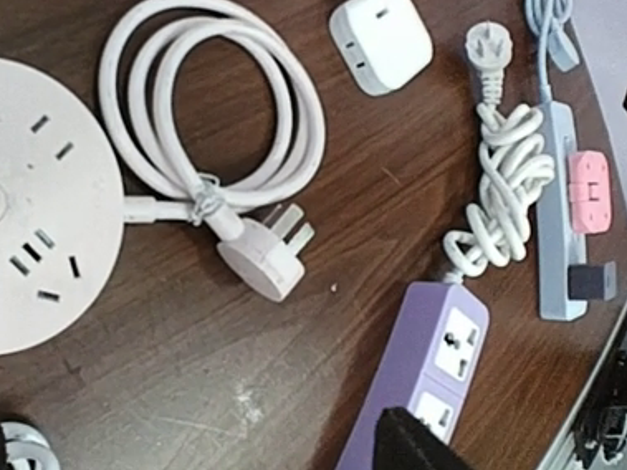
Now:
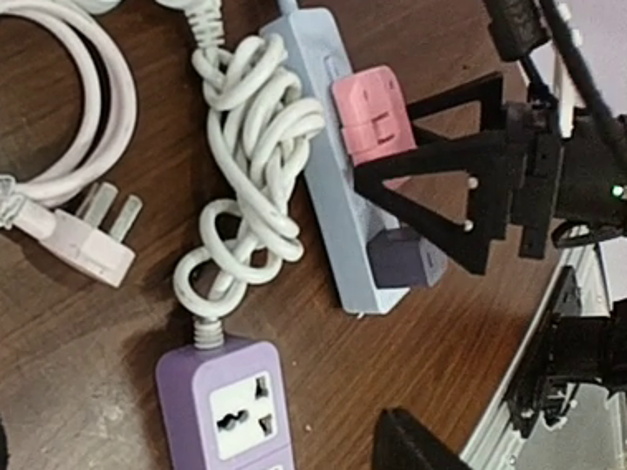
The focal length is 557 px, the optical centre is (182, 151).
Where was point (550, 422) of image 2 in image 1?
[607, 457]
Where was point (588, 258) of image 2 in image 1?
out of view
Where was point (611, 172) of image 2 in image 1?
out of view
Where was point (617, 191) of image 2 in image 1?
out of view
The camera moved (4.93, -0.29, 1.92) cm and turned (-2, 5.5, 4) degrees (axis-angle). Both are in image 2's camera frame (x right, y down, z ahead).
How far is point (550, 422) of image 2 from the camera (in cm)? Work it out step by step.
Match in image 1: (607, 457)
Lens distortion: too large to triangulate
Depth ≈ 44.9 cm
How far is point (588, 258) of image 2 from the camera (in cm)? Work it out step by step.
Match in image 1: out of view, so can't triangulate
Depth ≈ 56.4 cm
